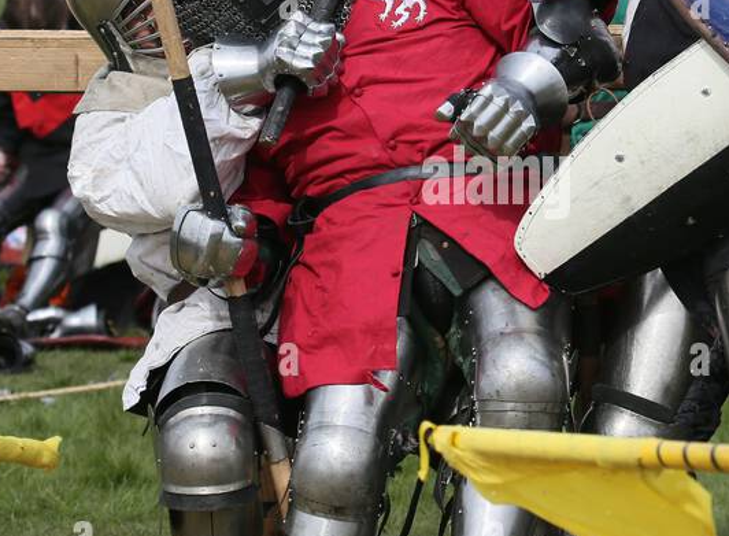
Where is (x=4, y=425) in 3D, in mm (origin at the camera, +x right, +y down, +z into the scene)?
(-1278, 561, 8125)

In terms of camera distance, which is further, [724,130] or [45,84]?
[45,84]

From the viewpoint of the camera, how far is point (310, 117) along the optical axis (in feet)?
15.7

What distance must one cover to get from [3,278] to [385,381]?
8.06 metres

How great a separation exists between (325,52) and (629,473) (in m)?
1.43

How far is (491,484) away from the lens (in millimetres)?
3558

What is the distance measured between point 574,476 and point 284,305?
138cm

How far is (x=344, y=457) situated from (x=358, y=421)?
82 millimetres

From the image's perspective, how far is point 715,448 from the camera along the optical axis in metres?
3.16

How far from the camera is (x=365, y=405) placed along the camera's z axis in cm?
452

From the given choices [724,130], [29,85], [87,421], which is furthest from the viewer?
[87,421]

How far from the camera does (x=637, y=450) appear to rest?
3.35 meters

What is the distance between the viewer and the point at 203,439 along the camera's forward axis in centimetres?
462

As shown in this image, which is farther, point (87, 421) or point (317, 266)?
point (87, 421)

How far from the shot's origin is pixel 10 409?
8.48 m

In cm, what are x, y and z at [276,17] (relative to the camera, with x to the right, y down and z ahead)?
(-19, -53, 479)

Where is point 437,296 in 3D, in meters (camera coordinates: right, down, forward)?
(0.15, 0.06, 4.68)

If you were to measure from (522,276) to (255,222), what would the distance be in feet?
1.93

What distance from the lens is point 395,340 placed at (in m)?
4.56

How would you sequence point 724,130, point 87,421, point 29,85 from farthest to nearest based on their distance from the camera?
point 87,421 > point 29,85 > point 724,130

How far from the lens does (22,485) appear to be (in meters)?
7.13

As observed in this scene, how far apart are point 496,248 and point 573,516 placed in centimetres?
111

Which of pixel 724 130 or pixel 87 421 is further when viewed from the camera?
pixel 87 421
